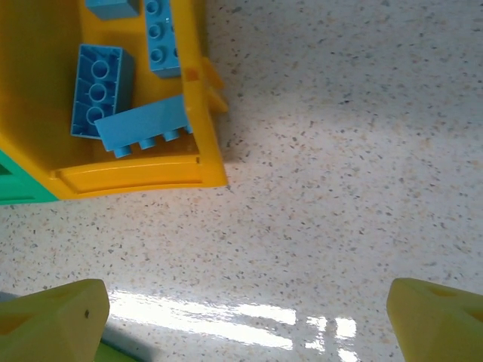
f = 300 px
To close up the packing gap between the gripper and the studs-up blue brick @ (103, 94), which direction should the studs-up blue brick @ (103, 94) be pushed, as seen from the camera, left or right?
Right

Would a rightward sideways sweep of the gripper, in the camera's view, be the direction that could clip the blue lego @ (160, 30)?
No

Pushing it away from the image centre, which direction does the blue lego @ (160, 30) go: left or right?
Left

